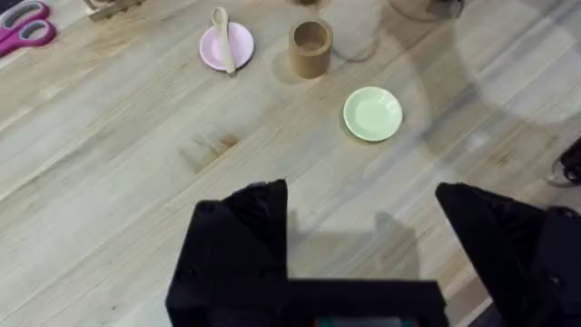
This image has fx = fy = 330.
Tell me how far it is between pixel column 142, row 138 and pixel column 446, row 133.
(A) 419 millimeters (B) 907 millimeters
(A) 419 millimeters
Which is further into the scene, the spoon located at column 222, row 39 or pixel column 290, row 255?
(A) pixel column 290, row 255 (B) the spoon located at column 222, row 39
(B) the spoon located at column 222, row 39
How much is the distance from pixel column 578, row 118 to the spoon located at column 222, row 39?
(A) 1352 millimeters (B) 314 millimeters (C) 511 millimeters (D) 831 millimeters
(C) 511 millimeters
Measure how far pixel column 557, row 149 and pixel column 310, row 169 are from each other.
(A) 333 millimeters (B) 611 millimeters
(A) 333 millimeters
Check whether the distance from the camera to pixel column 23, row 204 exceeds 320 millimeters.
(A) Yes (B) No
(A) Yes
